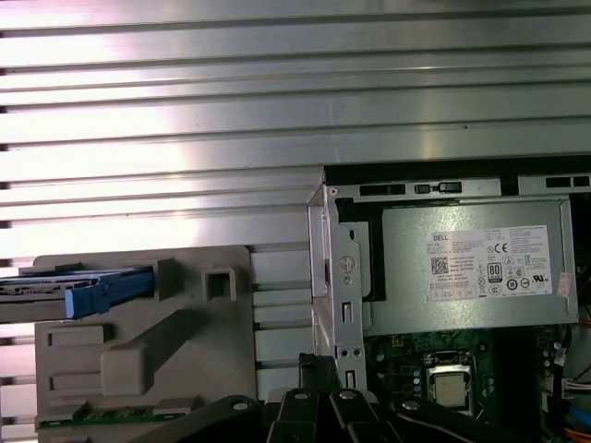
[request] From where this photo was taken, how far away is point (460, 70) in centimetres?
[reply] It's about 38.9 centimetres away.
[request] Let me know the depth of the disk at (65, 289). (in centimetres)
[reply] Roughly 21.9 centimetres.
[request] In this picture, how far from the camera is point (53, 91) in centimetres?
[reply] Close to 37.7 centimetres.
[request] What's the depth of point (501, 47) in this frame in centimetres?
[reply] 39.1 centimetres.
[request] Range to point (288, 21) in centimetres?
[reply] Approximately 38.5 centimetres.
